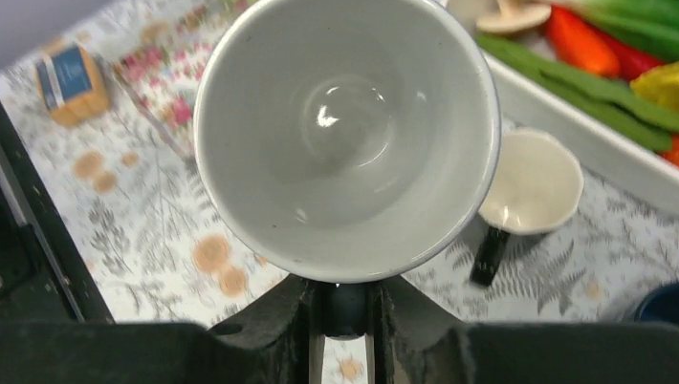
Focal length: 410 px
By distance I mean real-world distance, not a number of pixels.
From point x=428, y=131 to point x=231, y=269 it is 34cm.
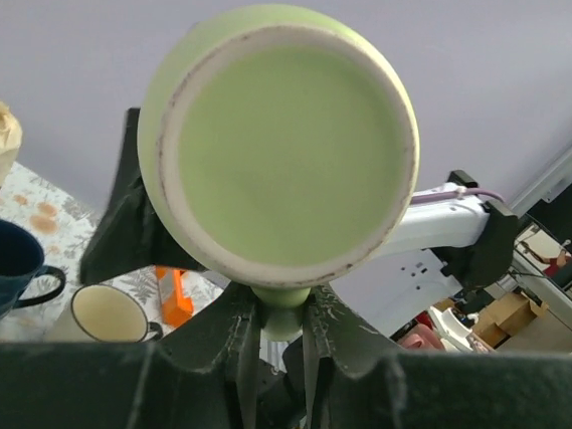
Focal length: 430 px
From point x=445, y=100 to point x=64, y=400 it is 85cm.
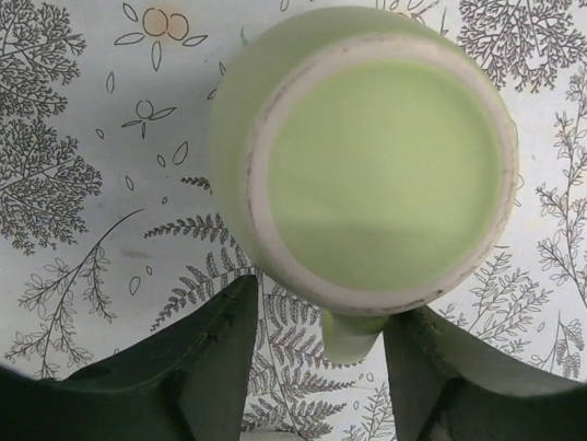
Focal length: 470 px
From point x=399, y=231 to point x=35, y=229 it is 16cm.
